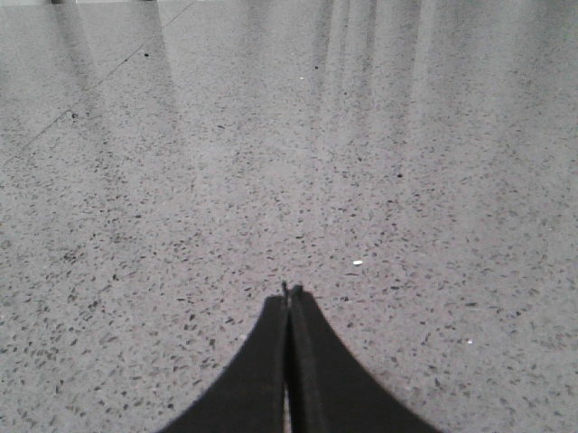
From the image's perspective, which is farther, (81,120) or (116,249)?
(81,120)

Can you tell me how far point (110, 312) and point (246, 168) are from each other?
113 millimetres

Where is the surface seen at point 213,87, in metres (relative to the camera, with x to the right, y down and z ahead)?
(-0.064, -0.098, 0.360)

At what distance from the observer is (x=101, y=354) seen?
0.162m

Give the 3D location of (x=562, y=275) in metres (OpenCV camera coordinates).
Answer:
(0.108, 0.027, 0.179)

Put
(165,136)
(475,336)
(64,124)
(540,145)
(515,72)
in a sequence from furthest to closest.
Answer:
(515,72) → (64,124) → (165,136) → (540,145) → (475,336)

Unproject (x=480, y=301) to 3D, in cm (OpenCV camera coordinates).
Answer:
(7.2, 3.6, 17.1)

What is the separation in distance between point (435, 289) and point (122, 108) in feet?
0.875

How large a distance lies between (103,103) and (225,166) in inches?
5.81

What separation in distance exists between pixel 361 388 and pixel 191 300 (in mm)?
120

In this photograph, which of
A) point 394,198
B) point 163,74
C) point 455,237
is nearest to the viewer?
point 455,237

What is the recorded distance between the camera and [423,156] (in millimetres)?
257

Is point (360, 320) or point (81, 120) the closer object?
point (360, 320)

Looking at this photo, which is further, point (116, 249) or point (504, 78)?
point (504, 78)

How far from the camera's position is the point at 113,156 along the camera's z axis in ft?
0.912

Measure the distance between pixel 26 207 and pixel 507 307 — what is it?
237 mm

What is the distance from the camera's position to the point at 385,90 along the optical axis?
0.334 m

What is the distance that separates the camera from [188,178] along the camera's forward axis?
25.4cm

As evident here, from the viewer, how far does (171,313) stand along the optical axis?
0.574ft

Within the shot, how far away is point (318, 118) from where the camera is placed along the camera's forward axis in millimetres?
304

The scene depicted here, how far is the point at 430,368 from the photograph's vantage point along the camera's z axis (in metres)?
0.150

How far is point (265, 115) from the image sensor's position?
314mm

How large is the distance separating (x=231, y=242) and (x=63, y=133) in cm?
17.9
